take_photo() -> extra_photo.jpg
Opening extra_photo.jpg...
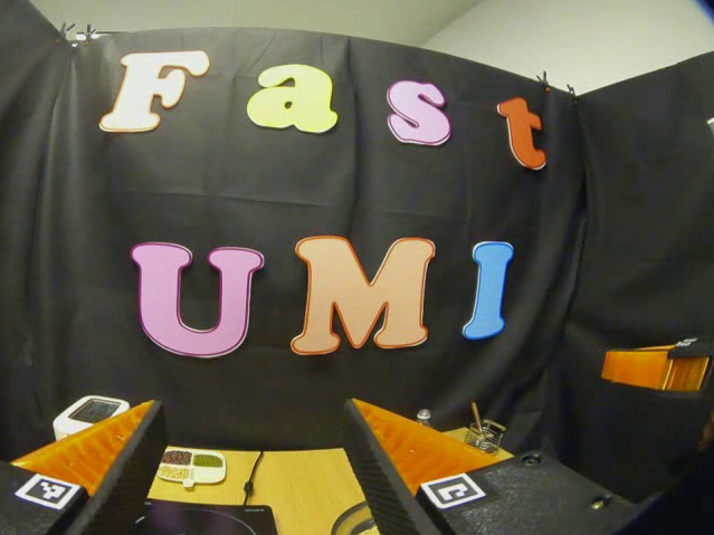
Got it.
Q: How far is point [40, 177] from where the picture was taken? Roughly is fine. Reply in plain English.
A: 60cm or so.
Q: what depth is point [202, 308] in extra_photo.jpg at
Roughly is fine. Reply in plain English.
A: It's about 76cm away.
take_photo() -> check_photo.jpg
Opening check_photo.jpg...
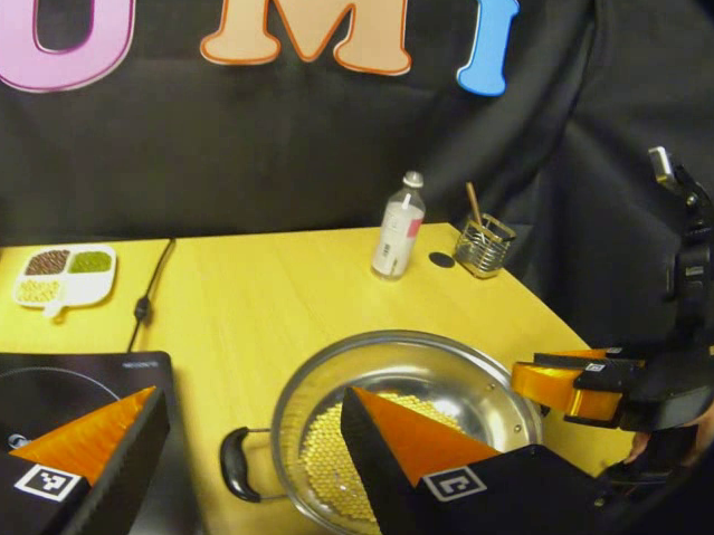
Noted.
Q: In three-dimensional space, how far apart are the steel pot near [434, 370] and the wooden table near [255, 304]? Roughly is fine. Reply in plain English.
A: Close to 27cm.
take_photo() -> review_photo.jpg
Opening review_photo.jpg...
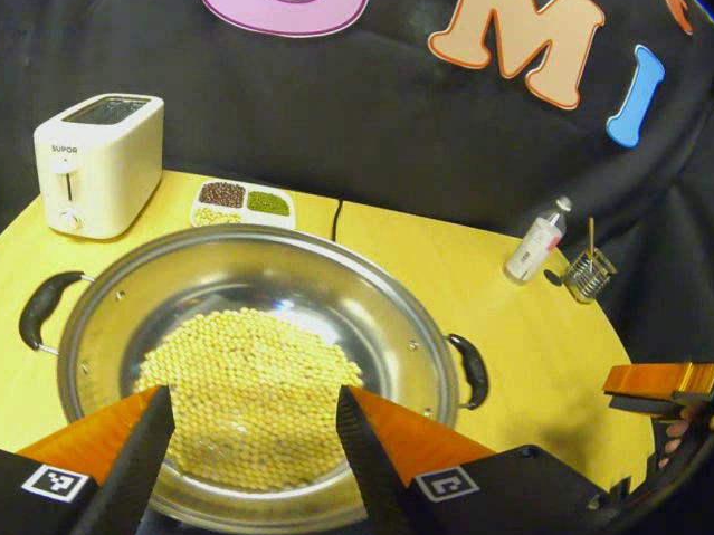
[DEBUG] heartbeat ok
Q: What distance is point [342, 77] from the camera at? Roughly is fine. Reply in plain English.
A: 50cm.
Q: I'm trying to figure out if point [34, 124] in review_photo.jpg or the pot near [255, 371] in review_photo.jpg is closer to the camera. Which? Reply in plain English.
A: Looks like the pot near [255, 371] in review_photo.jpg.
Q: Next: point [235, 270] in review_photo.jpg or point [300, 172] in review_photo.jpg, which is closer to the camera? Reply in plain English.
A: That would be point [235, 270] in review_photo.jpg.
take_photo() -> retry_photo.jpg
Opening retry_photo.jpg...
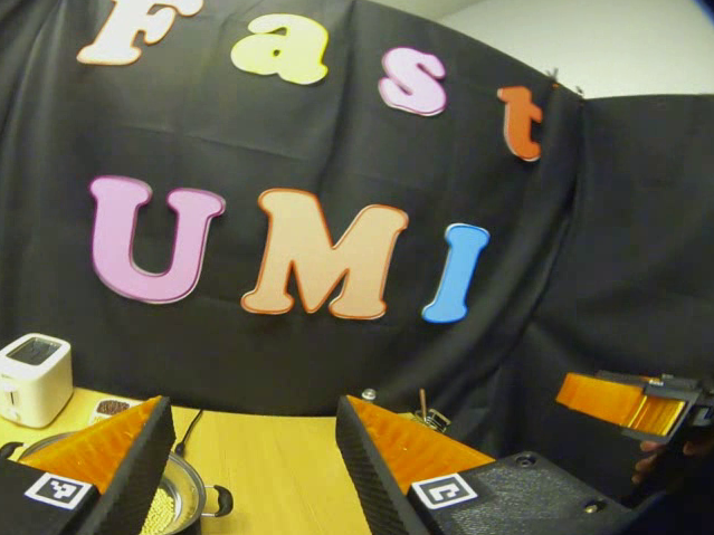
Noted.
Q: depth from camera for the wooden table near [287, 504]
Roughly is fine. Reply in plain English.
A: 53cm from the camera.
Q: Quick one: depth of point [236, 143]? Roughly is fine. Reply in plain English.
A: Point [236, 143] sits about 70cm away.
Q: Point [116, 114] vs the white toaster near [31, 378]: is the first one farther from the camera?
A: Yes.
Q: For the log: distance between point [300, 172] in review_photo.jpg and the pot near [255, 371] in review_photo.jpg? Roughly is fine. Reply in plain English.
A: Looks like 46cm.
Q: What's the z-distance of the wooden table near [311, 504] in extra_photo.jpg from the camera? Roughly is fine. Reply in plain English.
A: It's roughly 59cm from the lens.
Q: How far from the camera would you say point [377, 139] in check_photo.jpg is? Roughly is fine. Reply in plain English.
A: About 62cm from the camera.
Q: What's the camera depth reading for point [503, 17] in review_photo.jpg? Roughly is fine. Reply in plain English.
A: Roughly 42cm from the viewpoint.
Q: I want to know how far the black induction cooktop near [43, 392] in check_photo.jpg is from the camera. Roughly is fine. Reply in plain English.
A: Its depth is about 22cm.
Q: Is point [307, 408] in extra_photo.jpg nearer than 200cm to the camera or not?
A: Yes.
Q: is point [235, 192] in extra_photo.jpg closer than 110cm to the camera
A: Yes.
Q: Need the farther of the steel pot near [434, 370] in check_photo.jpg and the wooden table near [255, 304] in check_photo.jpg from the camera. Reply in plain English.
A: The farther one is the wooden table.
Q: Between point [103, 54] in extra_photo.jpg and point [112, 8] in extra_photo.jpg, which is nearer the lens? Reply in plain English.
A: Point [103, 54] in extra_photo.jpg, it seems.
